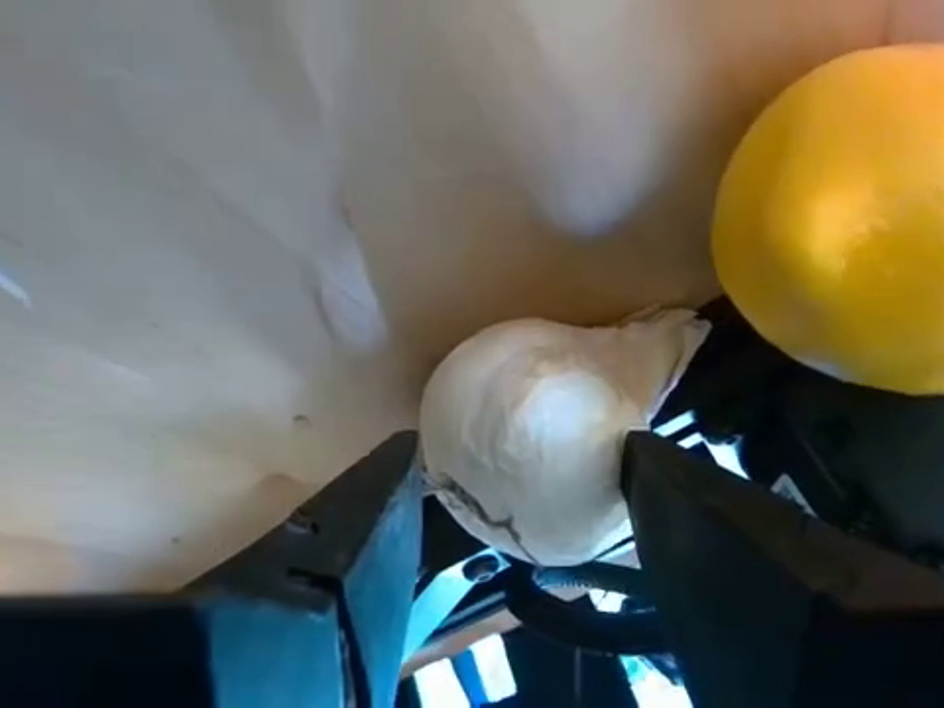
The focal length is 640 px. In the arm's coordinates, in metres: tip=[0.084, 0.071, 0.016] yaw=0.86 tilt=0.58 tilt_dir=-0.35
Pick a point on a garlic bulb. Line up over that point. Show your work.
Garlic bulb: pixel (539, 392)
Spot straight below the gripper: (527, 465)
Error right in the picture ≈ 0.003 m
Error up in the picture ≈ 0.010 m
Picture right, in the arm's axes = (cos(yaw), sin(yaw)) = (cos(0.86), sin(0.86)) = (0.652, 0.758)
Picture up, in the arm's axes = (-sin(yaw), cos(yaw)) = (-0.758, 0.652)
Move = error right · picture right + error up · picture up = 0.003 · (0.652, 0.758) + 0.010 · (-0.758, 0.652) = (-0.006, 0.009) m
New position = tip + move = (0.084, 0.071) + (-0.006, 0.009) = (0.078, 0.080) m
Length of the move = √((-0.006)² + 0.009²) = 0.011 m
Lined up before moving (within 0.02 m)? 0.011 < 0.02, so yes
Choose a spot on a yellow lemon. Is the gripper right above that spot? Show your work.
Yellow lemon: pixel (903, 217)
Spot straight below the gripper: (527, 465)
Error right in the picture ≈ 0.042 m
Error up in the picture ≈ 0.048 m
Picture right, in the arm's axes = (cos(yaw), sin(yaw)) = (cos(0.86), sin(0.86)) = (0.652, 0.758)
Picture up, in the arm's axes = (-sin(yaw), cos(yaw)) = (-0.758, 0.652)
Move = error right · picture right + error up · picture up = 0.042 · (0.652, 0.758) + 0.048 · (-0.758, 0.652) = (-0.009, 0.063) m
New position = tip + move = (0.084, 0.071) + (-0.009, 0.063) = (0.075, 0.134) m
Length of the move = √((-0.009)² + 0.063²) = 0.064 m
Lined up (within 0.02 m)? 0.064 ≥ 0.02, so no
